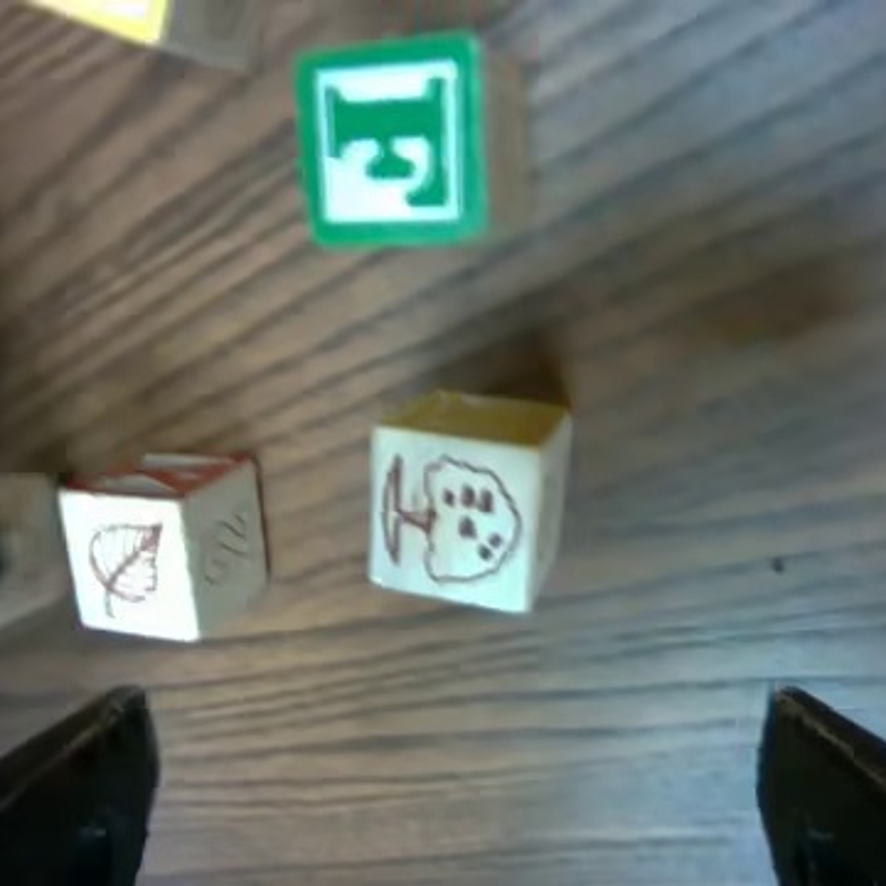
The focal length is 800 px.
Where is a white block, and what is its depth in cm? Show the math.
Position in the image: (161, 520)
Edges: (68, 560), (262, 537)
Size in the image = √((262 - 68)² + (560 - 537)²) = 195 px
Actual size ≈ 3.9 cm
Distance from the camera = focal length · actual size / size in the image = 800 · 3.9 / 195 = 16.0 cm
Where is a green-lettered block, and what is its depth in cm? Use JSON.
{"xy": [407, 102], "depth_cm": 11.9}
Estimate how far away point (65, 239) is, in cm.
17.9
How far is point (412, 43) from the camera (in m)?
0.116
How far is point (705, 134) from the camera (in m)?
0.135
